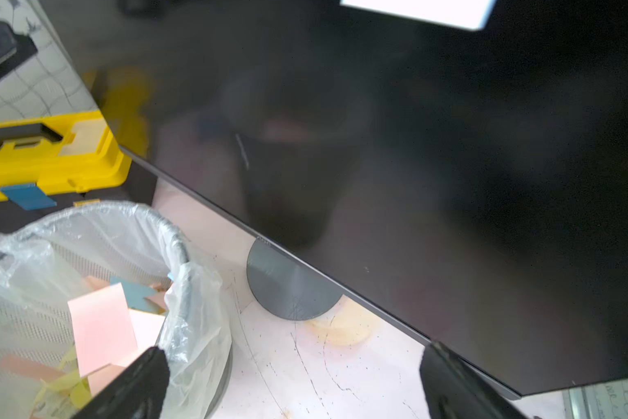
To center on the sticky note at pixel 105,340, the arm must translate left.
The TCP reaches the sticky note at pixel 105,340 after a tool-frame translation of 20 cm to the left, 17 cm down and 13 cm forward.
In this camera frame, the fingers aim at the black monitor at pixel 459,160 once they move up.
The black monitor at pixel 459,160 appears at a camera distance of 15 cm.
